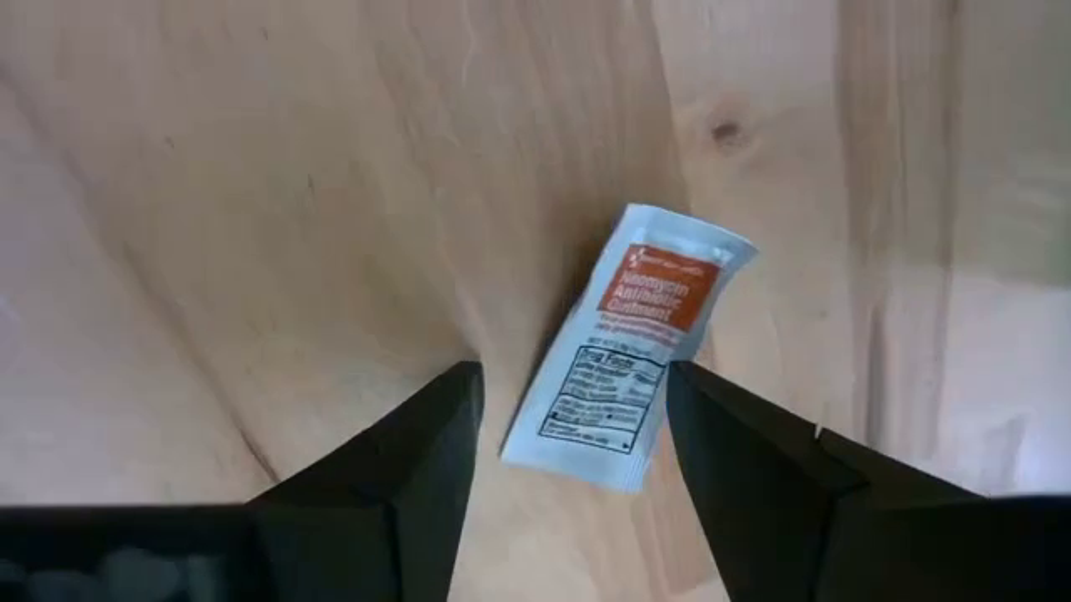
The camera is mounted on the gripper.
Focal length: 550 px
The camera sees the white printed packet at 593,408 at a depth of 112 mm.
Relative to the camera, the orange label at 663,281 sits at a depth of 103 mm.
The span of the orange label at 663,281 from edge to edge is 13 mm.
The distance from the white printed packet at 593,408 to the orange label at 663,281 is 30 mm.
